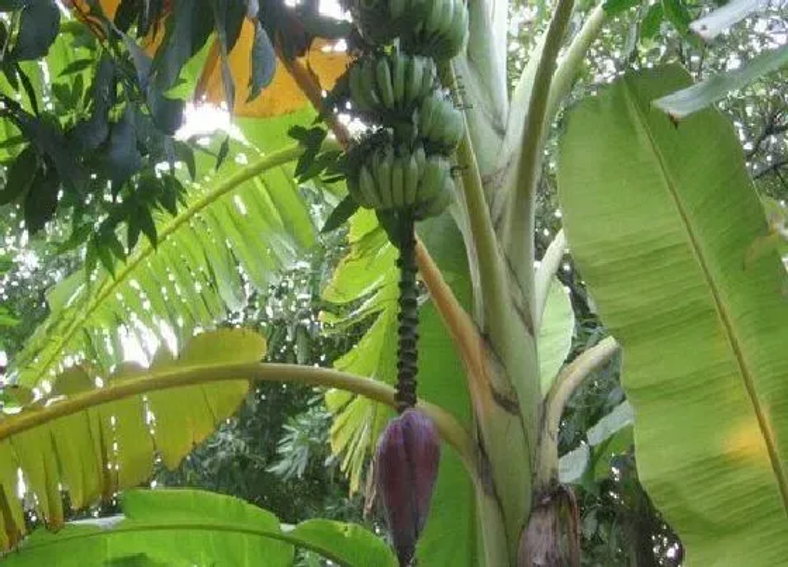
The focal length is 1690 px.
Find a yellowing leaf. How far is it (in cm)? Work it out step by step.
Pixel: (280, 82)
Edges: (199, 85), (344, 71)
Apparent size = sqrt((344 - 199)^2 + (85 - 71)^2) = 146 px
True size ≈ 37.6 cm
Distance = focal length * true size / apparent size = 1690 * 37.6 / 146 = 435.2 cm
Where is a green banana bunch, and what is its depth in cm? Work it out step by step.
Pixel: (403, 180)
Edges: (348, 176), (453, 185)
Apparent size = sqrt((453 - 348)^2 + (185 - 176)^2) = 105 px
True size ≈ 19.8 cm
Distance = focal length * true size / apparent size = 1690 * 19.8 / 105 = 318.7 cm
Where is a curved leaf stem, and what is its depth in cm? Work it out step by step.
Pixel: (560, 403)
Edges: (535, 487), (608, 336)
Apparent size = sqrt((608 - 535)^2 + (487 - 336)^2) = 168 px
True size ≈ 42.3 cm
Distance = focal length * true size / apparent size = 1690 * 42.3 / 168 = 425.5 cm
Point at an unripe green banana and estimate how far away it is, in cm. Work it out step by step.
Pixel: (386, 180)
Edges: (384, 208), (387, 148)
Apparent size = sqrt((387 - 384)^2 + (208 - 148)^2) = 60 px
True size ≈ 11.3 cm
Distance = focal length * true size / apparent size = 1690 * 11.3 / 60 = 318.3 cm
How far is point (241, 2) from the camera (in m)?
3.097
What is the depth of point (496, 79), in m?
4.537
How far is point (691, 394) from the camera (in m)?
4.108
